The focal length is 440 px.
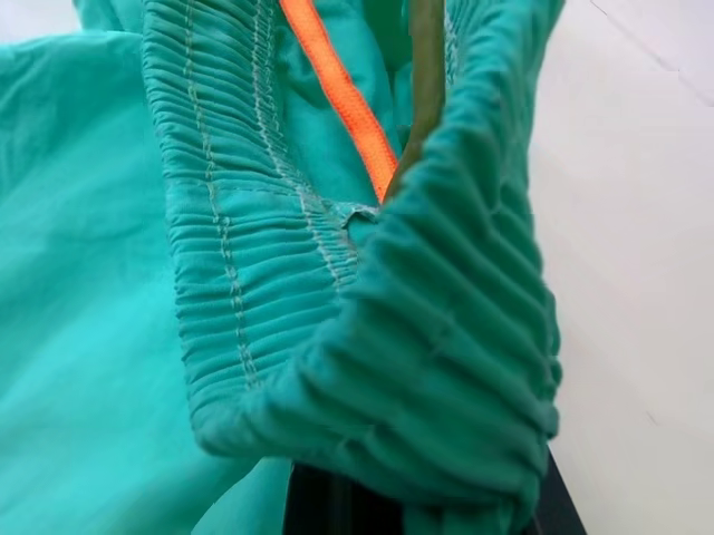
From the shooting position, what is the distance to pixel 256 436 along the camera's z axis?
6.7cm

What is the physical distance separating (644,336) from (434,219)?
7.90 inches

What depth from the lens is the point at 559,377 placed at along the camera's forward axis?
0.236ft

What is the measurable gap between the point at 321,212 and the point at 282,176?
0.016 metres

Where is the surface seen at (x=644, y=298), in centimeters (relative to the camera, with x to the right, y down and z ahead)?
(14.4, 1.4, 21.5)

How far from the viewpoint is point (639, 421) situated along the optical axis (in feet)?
0.642

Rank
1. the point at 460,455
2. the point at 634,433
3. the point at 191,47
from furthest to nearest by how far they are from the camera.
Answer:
the point at 634,433 → the point at 191,47 → the point at 460,455

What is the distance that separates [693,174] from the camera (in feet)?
0.810

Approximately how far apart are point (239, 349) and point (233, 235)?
24 mm

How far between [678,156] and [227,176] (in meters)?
0.265

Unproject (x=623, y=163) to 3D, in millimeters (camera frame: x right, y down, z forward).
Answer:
(148, -59, 239)

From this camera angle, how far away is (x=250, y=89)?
0.389 ft

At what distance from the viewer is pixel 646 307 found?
214 mm

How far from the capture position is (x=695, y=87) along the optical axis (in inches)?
10.55

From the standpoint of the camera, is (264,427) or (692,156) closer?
(264,427)

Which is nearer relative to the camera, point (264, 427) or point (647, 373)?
point (264, 427)

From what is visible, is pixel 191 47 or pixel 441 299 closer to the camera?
pixel 441 299

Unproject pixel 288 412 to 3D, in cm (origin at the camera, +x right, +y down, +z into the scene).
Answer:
(-0.9, 2.1, 6.3)

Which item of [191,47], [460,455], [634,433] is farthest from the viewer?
[634,433]

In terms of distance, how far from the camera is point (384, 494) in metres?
0.063

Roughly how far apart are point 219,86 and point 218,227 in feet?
0.152

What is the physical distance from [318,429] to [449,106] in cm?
5.2

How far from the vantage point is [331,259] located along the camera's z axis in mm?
88
